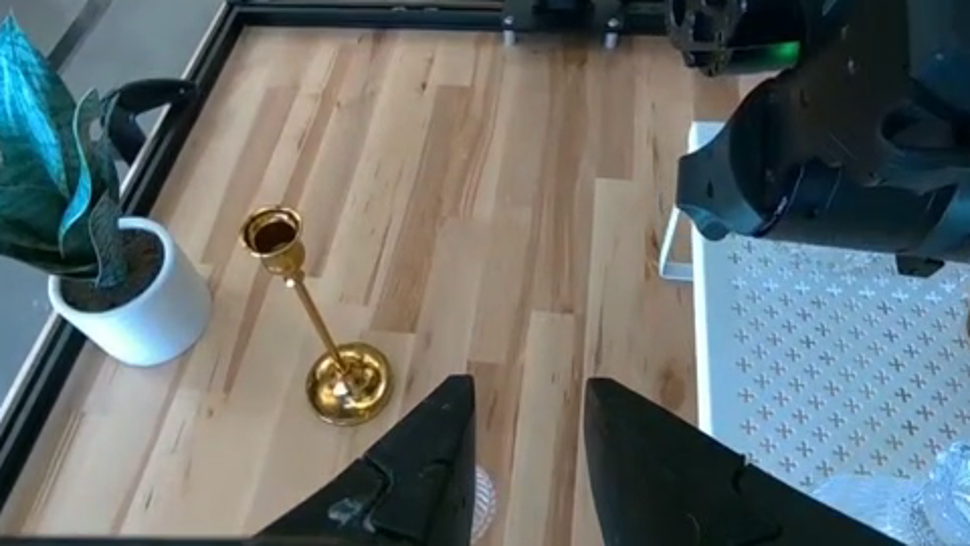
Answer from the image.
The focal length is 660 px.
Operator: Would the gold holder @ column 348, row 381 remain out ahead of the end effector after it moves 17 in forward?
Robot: no
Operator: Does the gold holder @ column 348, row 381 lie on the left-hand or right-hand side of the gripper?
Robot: Confirmed: left.
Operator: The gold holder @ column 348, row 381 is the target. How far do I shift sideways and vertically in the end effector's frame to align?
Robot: You'd move 4.1 in to the left and 6.6 in down.
